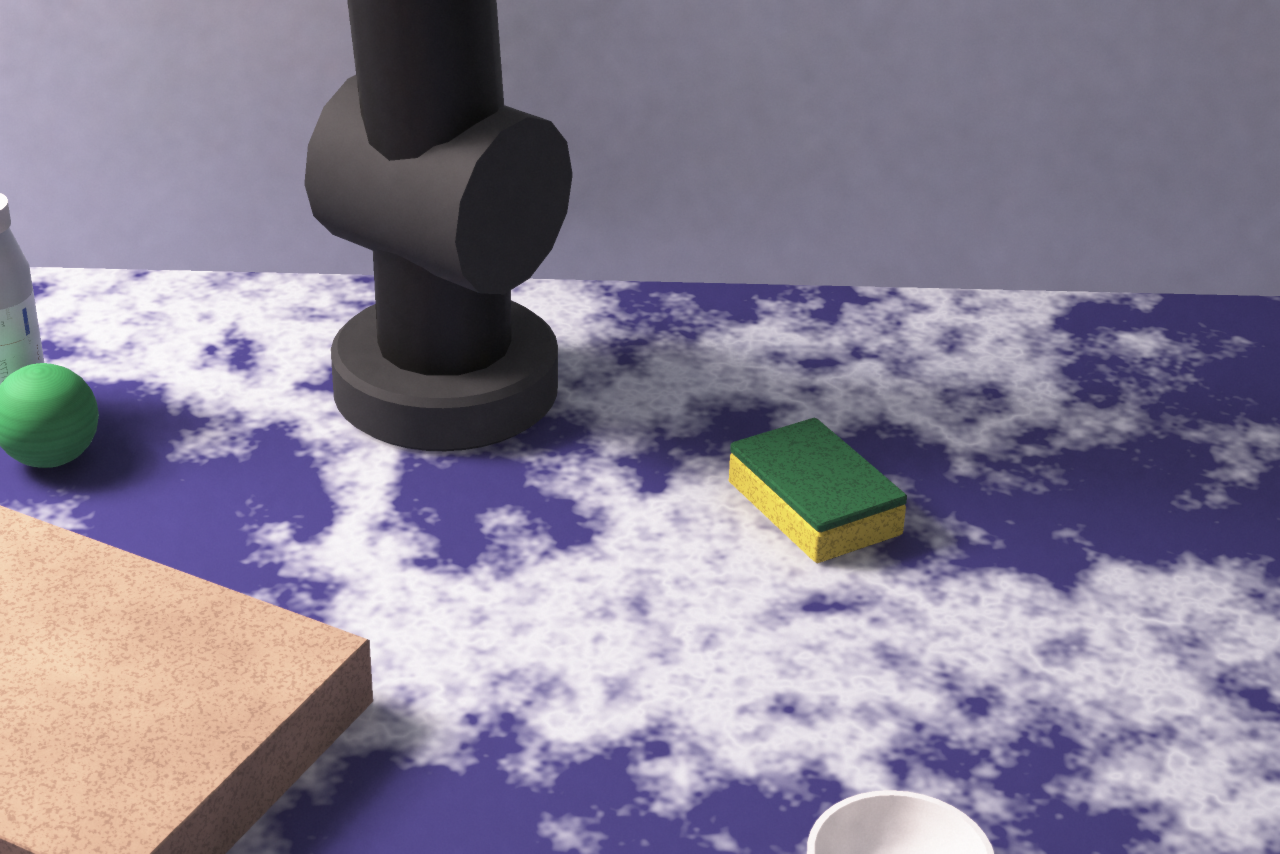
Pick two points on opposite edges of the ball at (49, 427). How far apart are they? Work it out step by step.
Real span ≈ 5.6 cm
Edges: (49, 363), (49, 467)
Apparent span = 467 - 363 = 104 px
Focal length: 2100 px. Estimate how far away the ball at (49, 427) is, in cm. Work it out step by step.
Depth = focal length * real span / apparent span = 2100 * 5.6 / 104 = 113.1 cm
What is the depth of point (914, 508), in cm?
113.7
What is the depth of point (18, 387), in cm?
111.9
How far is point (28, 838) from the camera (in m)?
0.86
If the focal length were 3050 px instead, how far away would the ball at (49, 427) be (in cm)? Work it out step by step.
Depth = focal length * real span / apparent span = 3050 * 5.6 / 104 = 164.2 cm
